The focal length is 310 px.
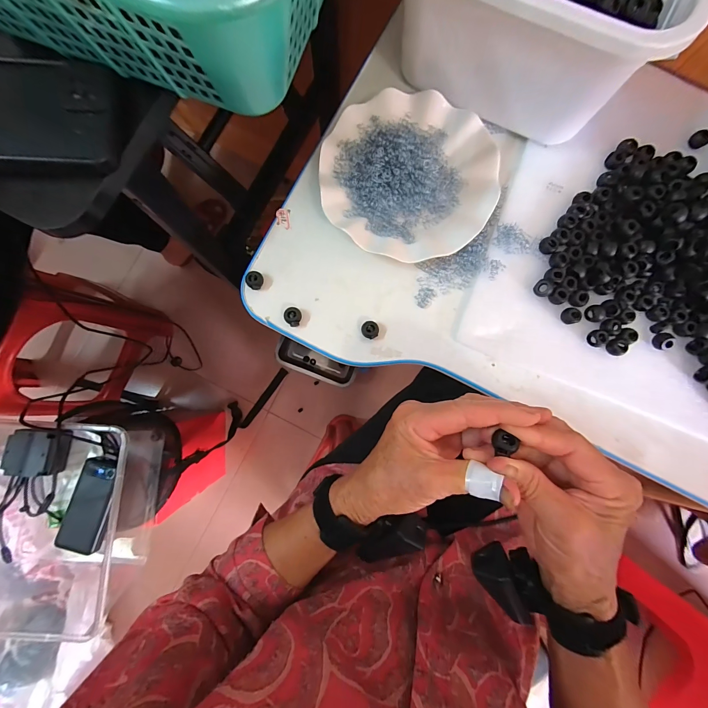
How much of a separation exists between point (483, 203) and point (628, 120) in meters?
0.267

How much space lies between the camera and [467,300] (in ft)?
1.072

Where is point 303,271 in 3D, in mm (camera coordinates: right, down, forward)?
(-54, -88, 331)

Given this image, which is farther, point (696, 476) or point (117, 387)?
point (117, 387)

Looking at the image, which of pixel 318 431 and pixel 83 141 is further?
pixel 318 431

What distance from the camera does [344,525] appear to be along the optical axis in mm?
259

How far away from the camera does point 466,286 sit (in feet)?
1.083

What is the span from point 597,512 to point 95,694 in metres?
0.341

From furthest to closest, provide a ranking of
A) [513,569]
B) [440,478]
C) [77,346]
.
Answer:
[77,346] → [513,569] → [440,478]

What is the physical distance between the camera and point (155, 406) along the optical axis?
93.5 centimetres

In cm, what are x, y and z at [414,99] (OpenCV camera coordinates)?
(6.5, -27.5, 33.4)

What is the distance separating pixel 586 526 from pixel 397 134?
37.5 centimetres

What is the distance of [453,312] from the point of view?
0.328m

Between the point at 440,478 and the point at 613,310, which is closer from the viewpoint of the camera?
the point at 440,478

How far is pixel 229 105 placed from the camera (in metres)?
0.226

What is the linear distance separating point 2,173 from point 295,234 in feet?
0.715

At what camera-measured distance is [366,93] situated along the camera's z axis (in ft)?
1.172

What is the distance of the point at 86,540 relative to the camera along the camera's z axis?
54.6cm

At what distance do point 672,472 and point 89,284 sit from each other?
1252 mm

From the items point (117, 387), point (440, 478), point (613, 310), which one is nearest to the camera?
point (440, 478)

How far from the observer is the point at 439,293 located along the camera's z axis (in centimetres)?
33.2

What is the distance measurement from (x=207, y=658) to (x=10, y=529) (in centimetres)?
94.0

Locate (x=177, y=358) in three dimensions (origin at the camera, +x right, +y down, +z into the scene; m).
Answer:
(-0.495, 0.013, 0.868)
